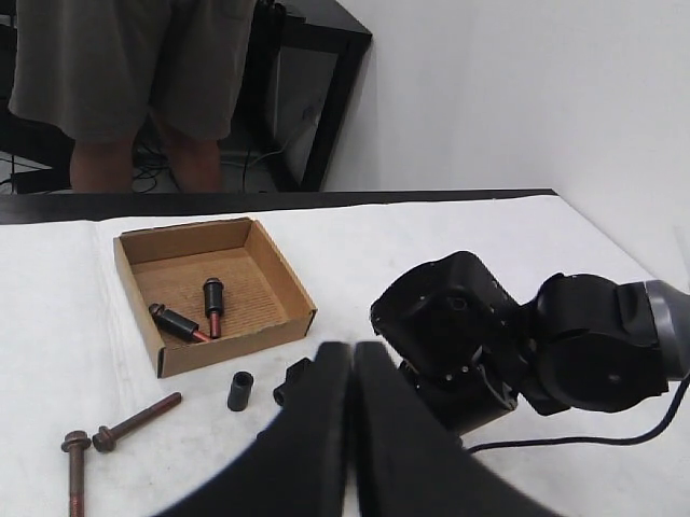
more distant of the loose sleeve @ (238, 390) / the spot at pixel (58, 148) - The spot at pixel (58, 148)
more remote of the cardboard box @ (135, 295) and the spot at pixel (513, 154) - The spot at pixel (513, 154)
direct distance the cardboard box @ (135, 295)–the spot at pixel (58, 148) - 146 centimeters
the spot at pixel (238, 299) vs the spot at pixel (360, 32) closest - The spot at pixel (238, 299)
